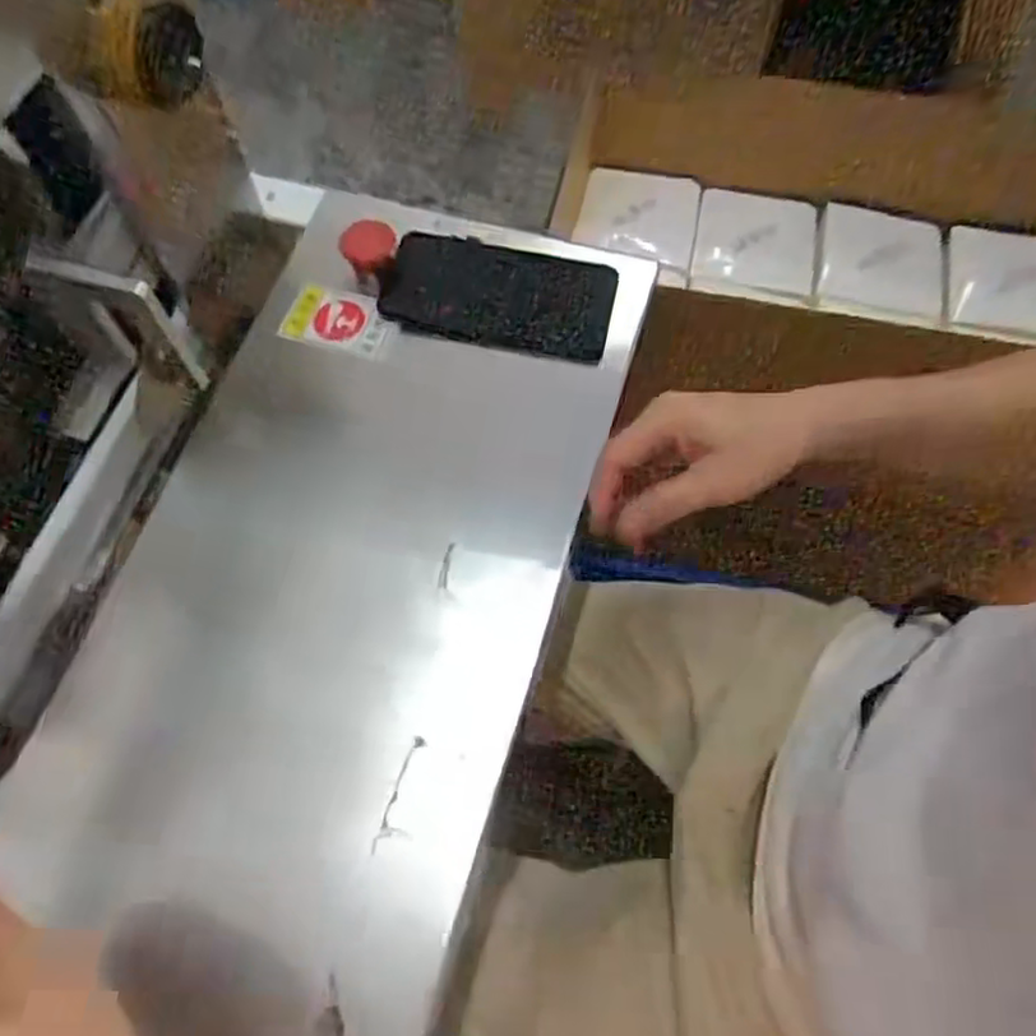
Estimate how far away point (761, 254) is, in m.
0.822
